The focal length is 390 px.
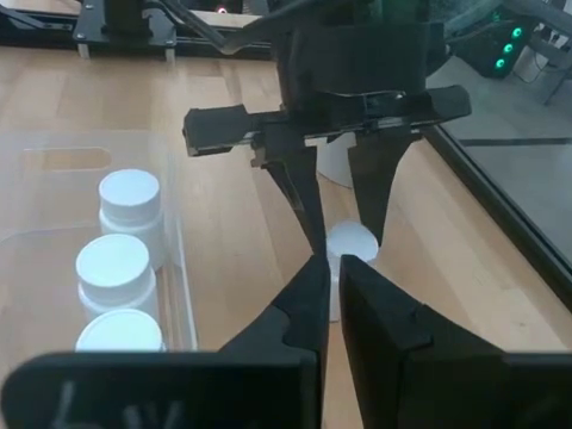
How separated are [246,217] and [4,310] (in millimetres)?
180

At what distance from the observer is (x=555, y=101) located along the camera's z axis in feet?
10.48

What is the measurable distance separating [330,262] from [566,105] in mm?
3873

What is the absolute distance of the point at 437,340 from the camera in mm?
61

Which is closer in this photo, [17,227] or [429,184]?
[17,227]

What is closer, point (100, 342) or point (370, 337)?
point (370, 337)

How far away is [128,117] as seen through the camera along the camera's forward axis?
42.3cm

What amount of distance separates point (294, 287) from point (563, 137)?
134.91 inches

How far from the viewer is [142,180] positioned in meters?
0.25

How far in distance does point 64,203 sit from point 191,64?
29.6cm

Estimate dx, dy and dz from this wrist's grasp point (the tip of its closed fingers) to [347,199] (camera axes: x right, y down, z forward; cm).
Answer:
(4.6, -3.3, 26.9)

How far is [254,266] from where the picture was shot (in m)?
0.30

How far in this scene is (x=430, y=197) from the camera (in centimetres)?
40.2

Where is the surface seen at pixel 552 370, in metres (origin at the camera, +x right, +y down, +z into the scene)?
(0.024, 0.014, 0.033)

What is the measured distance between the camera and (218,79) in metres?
0.52

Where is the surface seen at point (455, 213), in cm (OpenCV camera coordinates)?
(17.4, -0.1, 38.9)

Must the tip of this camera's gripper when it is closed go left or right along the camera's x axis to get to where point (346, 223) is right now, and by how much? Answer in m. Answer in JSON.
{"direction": "right", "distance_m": 0.025}

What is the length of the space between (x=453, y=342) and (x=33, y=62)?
566 mm

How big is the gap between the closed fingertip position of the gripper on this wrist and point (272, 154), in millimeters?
119

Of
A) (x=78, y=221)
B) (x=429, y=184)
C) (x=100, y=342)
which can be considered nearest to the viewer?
(x=100, y=342)

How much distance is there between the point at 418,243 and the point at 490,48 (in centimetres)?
379.5

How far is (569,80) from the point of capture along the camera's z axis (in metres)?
3.27

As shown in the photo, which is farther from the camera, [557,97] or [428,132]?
[557,97]

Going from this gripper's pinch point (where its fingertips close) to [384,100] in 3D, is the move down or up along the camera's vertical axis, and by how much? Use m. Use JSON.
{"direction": "up", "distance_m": 0.085}

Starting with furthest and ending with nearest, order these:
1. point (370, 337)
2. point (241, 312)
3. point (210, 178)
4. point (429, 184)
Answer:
point (429, 184) > point (210, 178) > point (241, 312) > point (370, 337)

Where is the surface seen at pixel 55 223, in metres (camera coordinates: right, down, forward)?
(-0.178, 0.007, 0.304)

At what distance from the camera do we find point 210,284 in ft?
0.94
